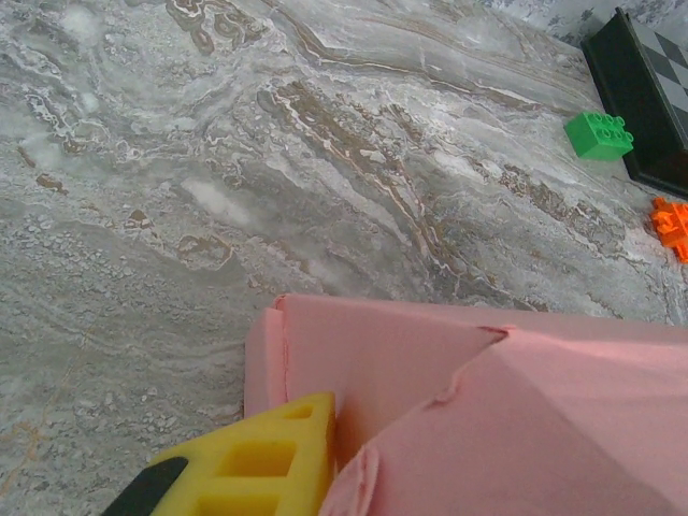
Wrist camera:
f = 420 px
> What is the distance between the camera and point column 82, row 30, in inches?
8 inches
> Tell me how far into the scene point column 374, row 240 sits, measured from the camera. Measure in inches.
9 inches
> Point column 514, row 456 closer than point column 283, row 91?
yes
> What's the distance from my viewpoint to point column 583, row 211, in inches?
12 inches
